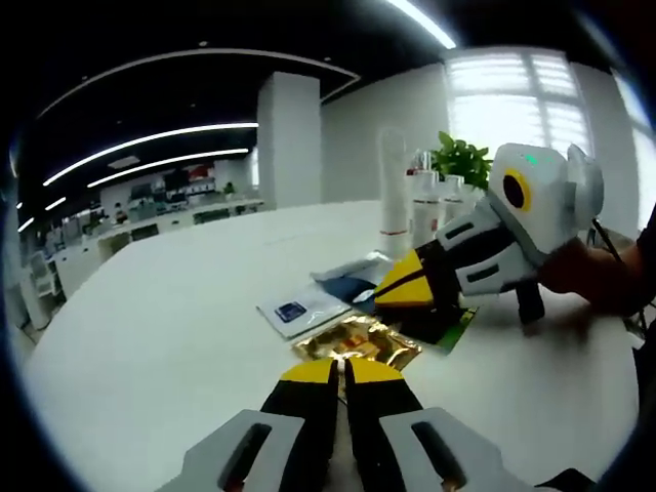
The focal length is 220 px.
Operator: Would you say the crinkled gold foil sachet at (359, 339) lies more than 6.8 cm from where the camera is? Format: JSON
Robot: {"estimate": true}
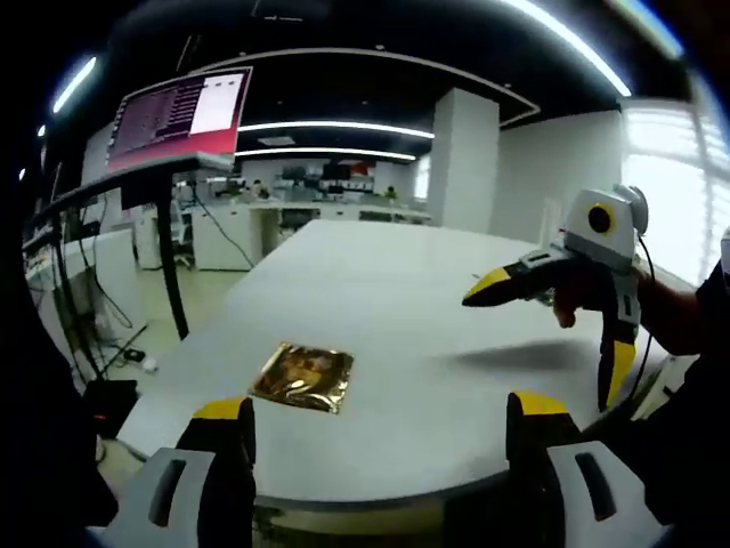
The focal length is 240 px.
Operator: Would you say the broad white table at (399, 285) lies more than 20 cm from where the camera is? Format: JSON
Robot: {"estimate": true}
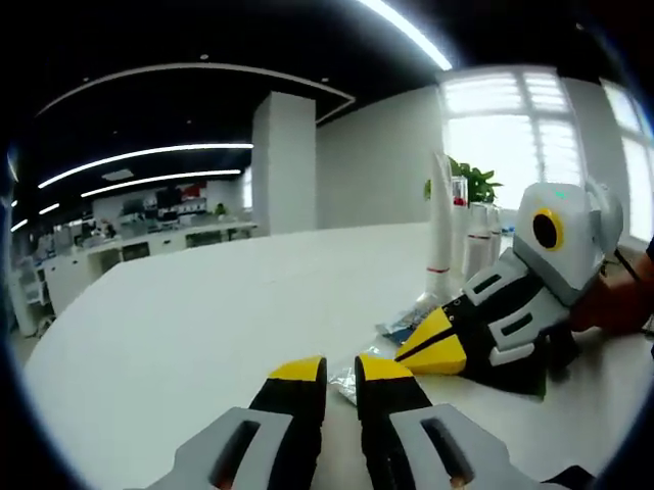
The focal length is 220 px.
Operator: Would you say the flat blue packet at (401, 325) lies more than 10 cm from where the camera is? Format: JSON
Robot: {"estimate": true}
